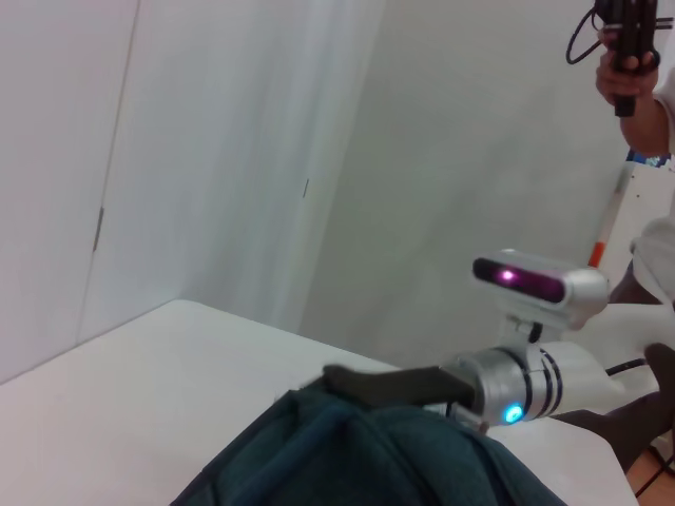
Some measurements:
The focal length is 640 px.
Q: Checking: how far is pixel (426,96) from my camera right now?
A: That's 1.663 metres.
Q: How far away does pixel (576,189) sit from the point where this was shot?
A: The camera is 1.646 metres from pixel (576,189).
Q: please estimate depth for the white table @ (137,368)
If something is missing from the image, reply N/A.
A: Estimated at 0.652 metres.
